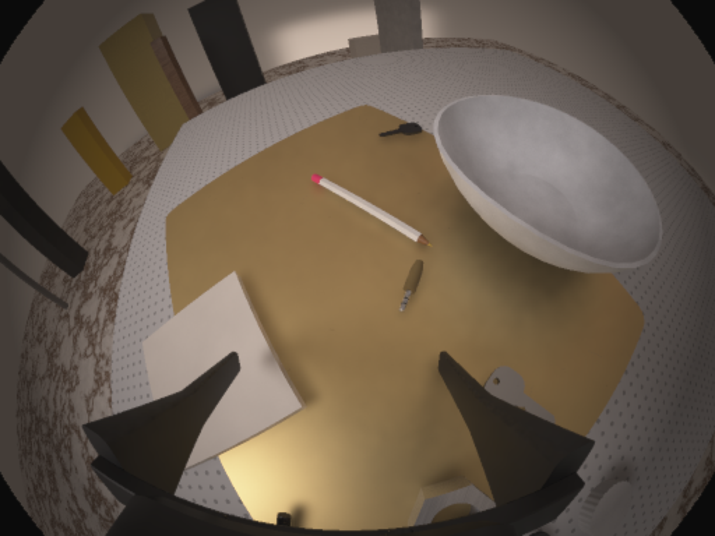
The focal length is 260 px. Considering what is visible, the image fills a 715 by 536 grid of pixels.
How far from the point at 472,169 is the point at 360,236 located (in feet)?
0.356

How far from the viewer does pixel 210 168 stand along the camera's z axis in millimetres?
284

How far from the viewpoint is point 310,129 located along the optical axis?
0.931ft

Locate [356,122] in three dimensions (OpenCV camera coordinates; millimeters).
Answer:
(-1, -177, 276)

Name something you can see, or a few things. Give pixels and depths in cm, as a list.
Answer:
- nut (447, 496): 7.7 cm
- bowl (549, 183): 18.0 cm
- tile (207, 344): 14.6 cm
- key (514, 391): 11.0 cm
- pencil (372, 210): 18.5 cm
- plug (412, 282): 14.9 cm

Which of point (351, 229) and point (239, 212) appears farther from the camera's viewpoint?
point (239, 212)

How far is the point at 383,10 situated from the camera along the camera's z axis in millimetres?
1095

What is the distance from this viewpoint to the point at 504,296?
14.2cm

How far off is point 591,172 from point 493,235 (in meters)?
0.134

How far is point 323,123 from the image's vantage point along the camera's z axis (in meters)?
0.287

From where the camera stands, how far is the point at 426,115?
0.879 ft

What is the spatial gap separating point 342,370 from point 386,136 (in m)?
0.231

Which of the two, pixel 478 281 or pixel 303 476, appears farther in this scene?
pixel 478 281

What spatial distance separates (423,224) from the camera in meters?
0.180

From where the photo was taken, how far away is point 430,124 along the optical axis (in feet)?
0.833

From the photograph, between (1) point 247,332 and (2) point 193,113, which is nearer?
(1) point 247,332

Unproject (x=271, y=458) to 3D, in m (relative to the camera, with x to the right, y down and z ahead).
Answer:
(-0.049, 0.109, 0.112)

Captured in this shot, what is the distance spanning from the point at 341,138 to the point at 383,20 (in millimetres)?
1831
